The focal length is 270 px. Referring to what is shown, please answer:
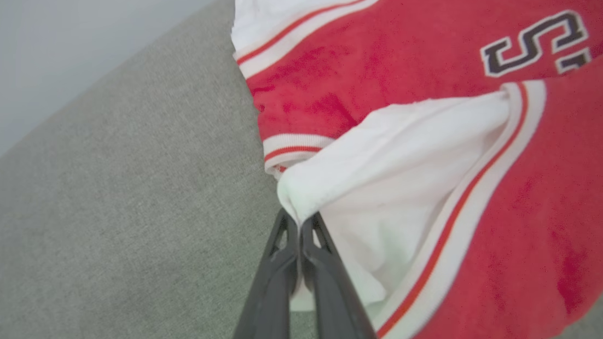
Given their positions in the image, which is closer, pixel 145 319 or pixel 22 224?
pixel 145 319

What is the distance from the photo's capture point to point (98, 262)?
0.636 feet

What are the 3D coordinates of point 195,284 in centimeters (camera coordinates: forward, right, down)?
(16.8, -6.6, 7.2)

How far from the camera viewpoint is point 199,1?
359mm

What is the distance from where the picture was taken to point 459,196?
0.430 ft

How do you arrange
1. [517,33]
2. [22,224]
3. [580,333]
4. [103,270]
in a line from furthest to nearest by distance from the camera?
[22,224]
[103,270]
[517,33]
[580,333]

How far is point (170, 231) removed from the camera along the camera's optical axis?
184mm

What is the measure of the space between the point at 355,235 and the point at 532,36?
0.16 metres

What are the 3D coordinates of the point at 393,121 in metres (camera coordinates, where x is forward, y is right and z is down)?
(0.141, 0.048, -0.026)

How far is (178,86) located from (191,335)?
18.9 cm

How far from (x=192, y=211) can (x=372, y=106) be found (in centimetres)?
13.7

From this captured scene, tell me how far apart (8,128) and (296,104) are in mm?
466

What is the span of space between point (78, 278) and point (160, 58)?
196 mm

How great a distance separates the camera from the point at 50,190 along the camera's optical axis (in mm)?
237

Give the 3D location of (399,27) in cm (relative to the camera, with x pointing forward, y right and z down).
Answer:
(17.1, 6.3, -9.1)

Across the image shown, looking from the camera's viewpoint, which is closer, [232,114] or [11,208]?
[232,114]

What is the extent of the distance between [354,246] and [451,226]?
4.7cm

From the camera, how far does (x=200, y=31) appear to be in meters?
0.24

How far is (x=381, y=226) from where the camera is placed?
0.14 metres

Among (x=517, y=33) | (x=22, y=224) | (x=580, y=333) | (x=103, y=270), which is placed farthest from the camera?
(x=22, y=224)

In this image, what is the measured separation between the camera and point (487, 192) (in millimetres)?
128

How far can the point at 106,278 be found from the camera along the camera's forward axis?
0.614ft

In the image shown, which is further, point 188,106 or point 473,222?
point 188,106
